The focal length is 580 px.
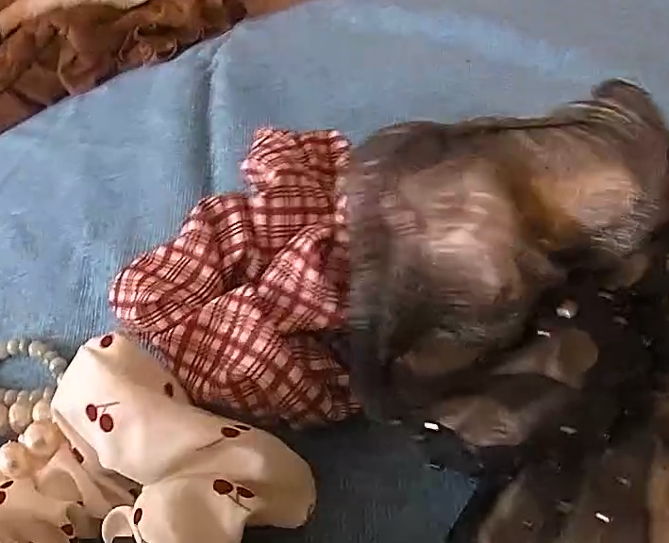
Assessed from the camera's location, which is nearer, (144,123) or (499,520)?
(499,520)

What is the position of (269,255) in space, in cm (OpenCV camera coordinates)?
(-1.6, -0.4, 14.2)

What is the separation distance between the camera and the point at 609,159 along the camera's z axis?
0.280 feet

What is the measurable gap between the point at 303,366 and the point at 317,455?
0.024 meters

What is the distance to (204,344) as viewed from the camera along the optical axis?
126 millimetres

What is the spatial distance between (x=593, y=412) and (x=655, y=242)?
0.094 feet

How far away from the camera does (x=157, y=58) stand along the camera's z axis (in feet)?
1.056

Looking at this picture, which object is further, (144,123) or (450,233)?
(144,123)

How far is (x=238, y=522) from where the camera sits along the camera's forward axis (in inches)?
3.93

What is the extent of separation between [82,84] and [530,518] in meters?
0.352

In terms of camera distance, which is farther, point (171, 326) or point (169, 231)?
point (169, 231)

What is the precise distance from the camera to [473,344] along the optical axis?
8.3cm

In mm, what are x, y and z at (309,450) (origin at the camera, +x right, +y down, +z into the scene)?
(-5, 42, 131)

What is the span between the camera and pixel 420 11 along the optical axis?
0.905 ft

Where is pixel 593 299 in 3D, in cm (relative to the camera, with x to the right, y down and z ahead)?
(4.1, 0.2, 8.4)

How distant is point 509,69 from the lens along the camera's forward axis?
0.719 ft

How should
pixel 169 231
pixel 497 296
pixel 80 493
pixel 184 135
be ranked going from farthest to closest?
1. pixel 184 135
2. pixel 169 231
3. pixel 80 493
4. pixel 497 296

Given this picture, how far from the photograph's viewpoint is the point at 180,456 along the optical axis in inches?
4.13

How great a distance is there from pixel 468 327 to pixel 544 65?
0.177m

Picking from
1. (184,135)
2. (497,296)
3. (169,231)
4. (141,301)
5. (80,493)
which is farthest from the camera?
(184,135)

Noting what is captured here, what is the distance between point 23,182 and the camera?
262mm

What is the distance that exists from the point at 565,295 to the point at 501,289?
1.2 centimetres
